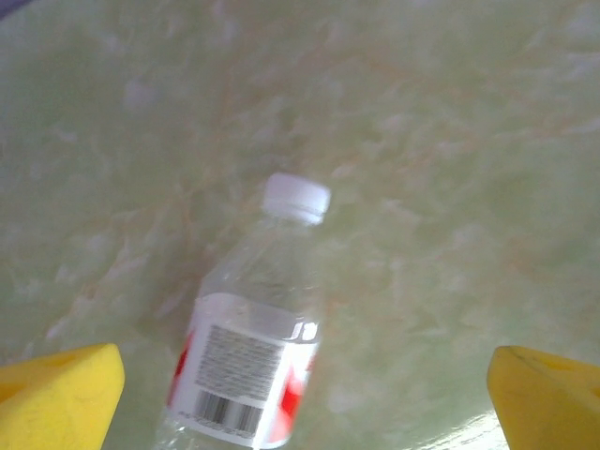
**Question:** Could you estimate how far point (206,102) is from the camera? Measure in cm. Round it. Don't use digits.
**Answer:** twenty-two centimetres

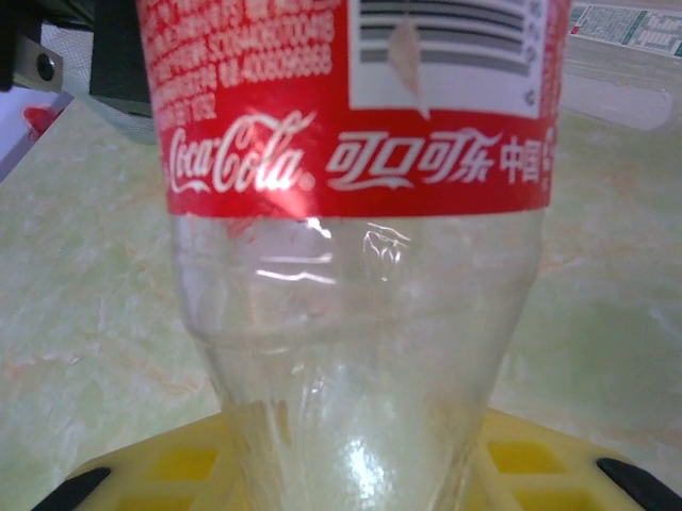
**Question:** Could you estimate how far point (30,160) is from the camera? Measure in cm. Round it. Don't use digits.
**Answer:** fifty centimetres

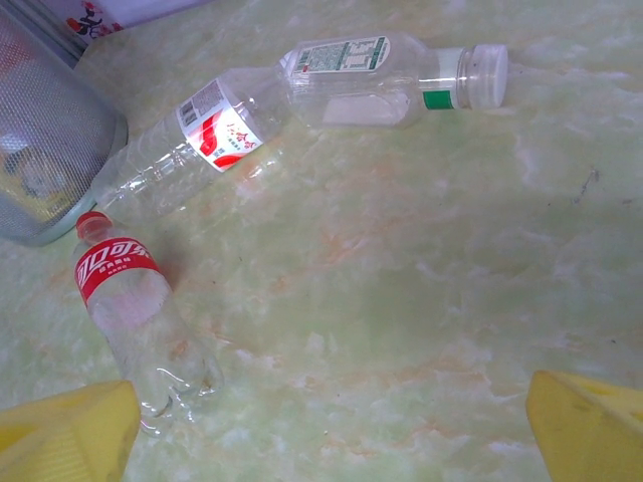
**Question:** Could you estimate how far point (488,393) is from the camera? Measure in cm. Round it. Don't use digits.
**Answer:** twenty-one centimetres

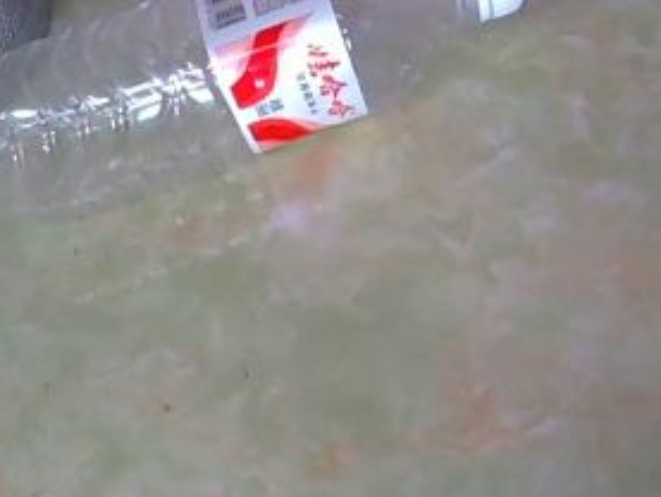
**Question:** Could you estimate how far point (645,213) is from the camera? Measure in cm. Round it. Don't use digits.
**Answer:** thirty-two centimetres

